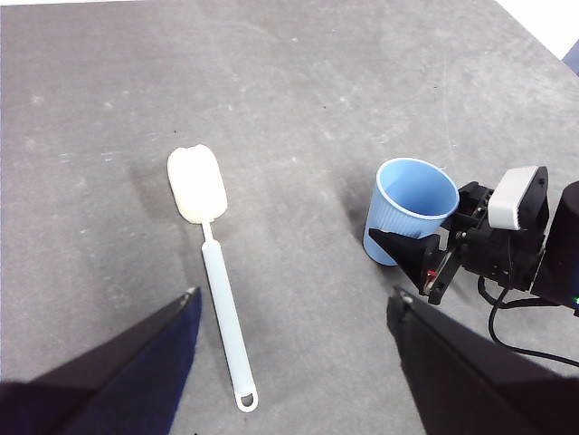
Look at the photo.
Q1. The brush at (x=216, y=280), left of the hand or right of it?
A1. left

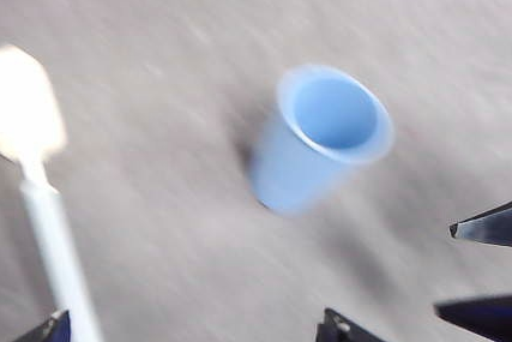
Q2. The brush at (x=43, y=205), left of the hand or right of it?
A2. left

